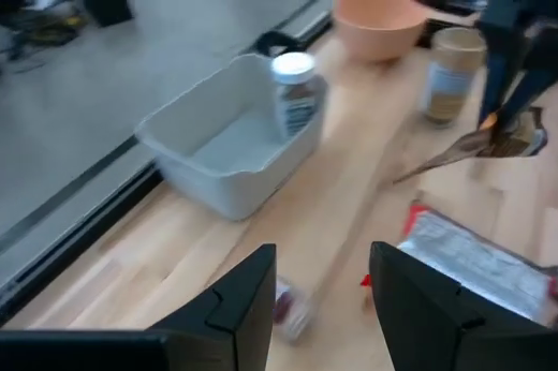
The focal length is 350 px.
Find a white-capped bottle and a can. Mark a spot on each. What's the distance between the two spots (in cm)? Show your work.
White-capped bottle: at (295, 91), depth ~ 38.2 cm
Can: at (451, 74), depth ~ 40.7 cm
Difference in the image plane ~ 18.6 cm
Depth difference = 40.7 - 38.2 = 2.5 cm
Total distance = sqrt(difference in the image plane**2 + depth difference**2) = sqrt(18.6**2 + 2.5**2) = 18.8 cm
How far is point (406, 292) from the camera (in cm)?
7.9
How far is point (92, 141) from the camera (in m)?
1.843
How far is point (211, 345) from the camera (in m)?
0.048
